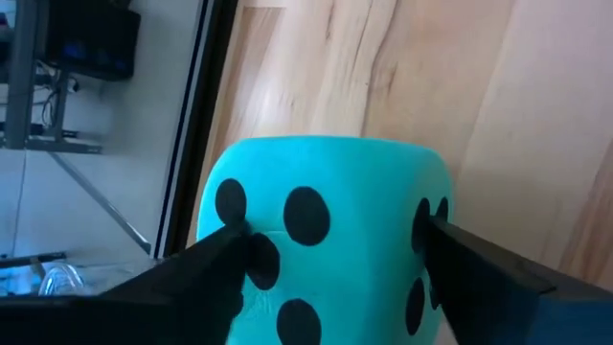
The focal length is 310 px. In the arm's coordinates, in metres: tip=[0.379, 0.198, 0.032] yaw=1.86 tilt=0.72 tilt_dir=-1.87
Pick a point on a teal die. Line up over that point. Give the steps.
Teal die: at (326, 192)
Going straight down, the gripper lands at: (337, 229)
Offset right in the image ≈ 0.012 m (measured in the arm's xy plane; from this camera angle, the point appears left of the landing spot)
Offset up in the image ≈ 0.013 m
Image right, in the arm's axes = (cos(yaw), sin(yaw)) = (cos(1.86), sin(1.86)) = (-0.285, 0.958)
Image up, in the arm's axes = (-sin(yaw), cos(yaw)) = (-0.958, -0.285)
Move = offset right × image right + offset up × image up = 0.012 × (-0.285, 0.958) + 0.013 × (-0.958, -0.285) = (-0.016, 0.008) m
Goal = tip + move = (0.379, 0.198) + (-0.016, 0.008) = (0.363, 0.206) m
Length of the move = √((-0.016)² + 0.008²) = 0.018 m
Lined up to begin with (within 0.02 m)? 0.018 < 0.02, so yes
